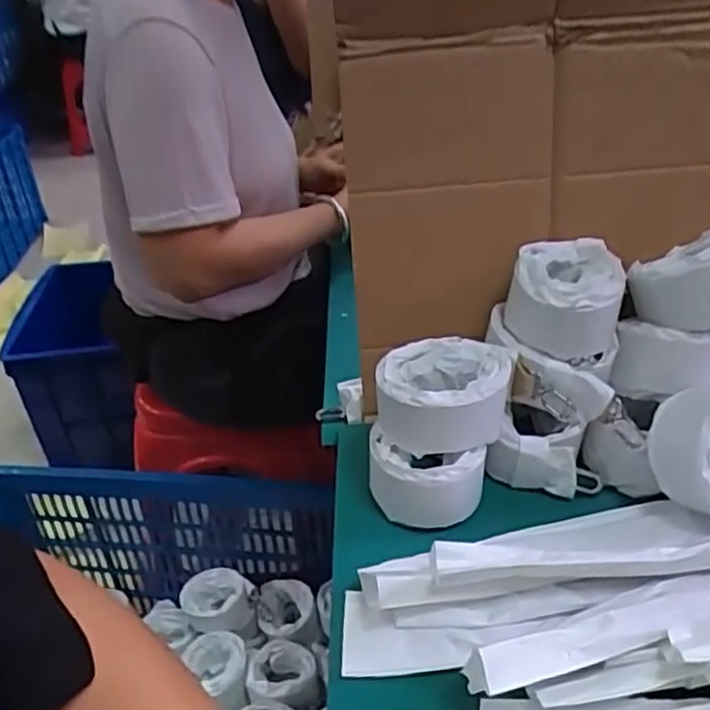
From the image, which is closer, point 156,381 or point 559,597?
point 559,597

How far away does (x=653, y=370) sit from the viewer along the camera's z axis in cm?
52.4

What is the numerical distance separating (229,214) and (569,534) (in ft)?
1.701

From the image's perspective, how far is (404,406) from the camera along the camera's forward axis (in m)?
0.484

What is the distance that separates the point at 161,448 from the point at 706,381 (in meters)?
0.849

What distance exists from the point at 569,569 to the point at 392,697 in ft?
0.424

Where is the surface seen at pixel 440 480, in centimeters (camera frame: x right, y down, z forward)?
(5.9, 8.7, 47.7)

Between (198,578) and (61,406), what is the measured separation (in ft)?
2.130

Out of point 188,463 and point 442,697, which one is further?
point 188,463

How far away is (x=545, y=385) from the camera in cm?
51.1

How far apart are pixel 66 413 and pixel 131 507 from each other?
559 millimetres

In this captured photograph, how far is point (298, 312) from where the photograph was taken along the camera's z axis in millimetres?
870

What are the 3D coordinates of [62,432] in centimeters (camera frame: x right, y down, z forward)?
(-67.2, 17.7, 157.2)

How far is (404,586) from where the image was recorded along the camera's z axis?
1.377 ft

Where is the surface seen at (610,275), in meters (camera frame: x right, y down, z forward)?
(0.186, -0.058, 0.498)

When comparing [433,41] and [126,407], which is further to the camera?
[126,407]

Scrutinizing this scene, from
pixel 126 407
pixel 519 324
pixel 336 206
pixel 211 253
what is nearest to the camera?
pixel 519 324

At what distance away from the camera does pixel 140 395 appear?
3.628 feet

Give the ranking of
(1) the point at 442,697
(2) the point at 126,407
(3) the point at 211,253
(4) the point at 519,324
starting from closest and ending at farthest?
(1) the point at 442,697
(4) the point at 519,324
(3) the point at 211,253
(2) the point at 126,407

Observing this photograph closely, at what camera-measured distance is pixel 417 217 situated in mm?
726

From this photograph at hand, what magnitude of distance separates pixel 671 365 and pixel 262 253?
1.502ft

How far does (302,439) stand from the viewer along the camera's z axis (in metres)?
1.032

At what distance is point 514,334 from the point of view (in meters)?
0.525
